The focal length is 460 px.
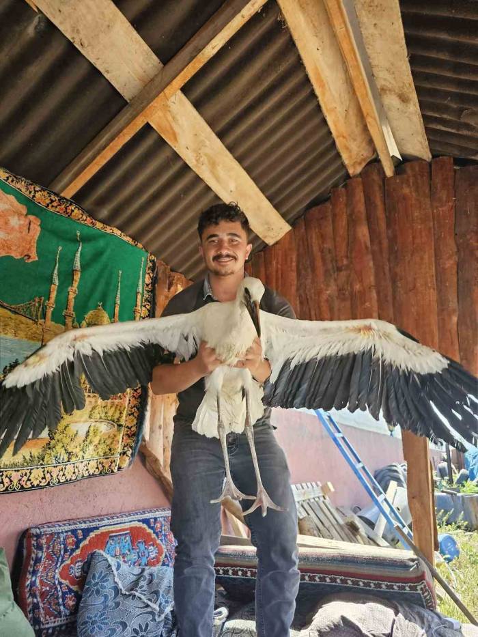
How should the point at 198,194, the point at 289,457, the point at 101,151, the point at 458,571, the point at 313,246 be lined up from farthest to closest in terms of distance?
the point at 289,457, the point at 458,571, the point at 313,246, the point at 198,194, the point at 101,151

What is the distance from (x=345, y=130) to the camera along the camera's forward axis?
350 cm

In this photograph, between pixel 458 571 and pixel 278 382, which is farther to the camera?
pixel 458 571

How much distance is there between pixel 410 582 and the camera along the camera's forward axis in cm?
312

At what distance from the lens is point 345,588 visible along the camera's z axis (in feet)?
10.8

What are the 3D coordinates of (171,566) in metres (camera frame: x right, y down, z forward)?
(-0.49, 1.81, 3.36)

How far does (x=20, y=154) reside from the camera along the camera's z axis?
2697mm

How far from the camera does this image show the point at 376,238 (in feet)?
12.4

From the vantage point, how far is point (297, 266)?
406 cm

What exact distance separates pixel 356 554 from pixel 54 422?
7.67 feet

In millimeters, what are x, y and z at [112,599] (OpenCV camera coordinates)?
(-759, 1681, 2762)

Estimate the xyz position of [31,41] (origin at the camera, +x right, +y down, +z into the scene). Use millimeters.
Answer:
(-1008, -1340, 2234)

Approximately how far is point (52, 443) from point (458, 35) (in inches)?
134

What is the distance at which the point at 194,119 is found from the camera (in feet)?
9.41

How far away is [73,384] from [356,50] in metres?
2.57

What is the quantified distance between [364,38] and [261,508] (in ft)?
9.06

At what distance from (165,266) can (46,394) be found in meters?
1.73

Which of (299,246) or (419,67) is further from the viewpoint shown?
(299,246)

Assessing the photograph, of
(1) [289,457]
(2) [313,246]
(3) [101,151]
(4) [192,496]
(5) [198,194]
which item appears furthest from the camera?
(1) [289,457]

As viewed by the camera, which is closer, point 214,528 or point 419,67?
point 214,528

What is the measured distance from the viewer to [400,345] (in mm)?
2523

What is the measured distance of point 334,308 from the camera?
12.5 feet

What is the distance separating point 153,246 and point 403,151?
2171 mm
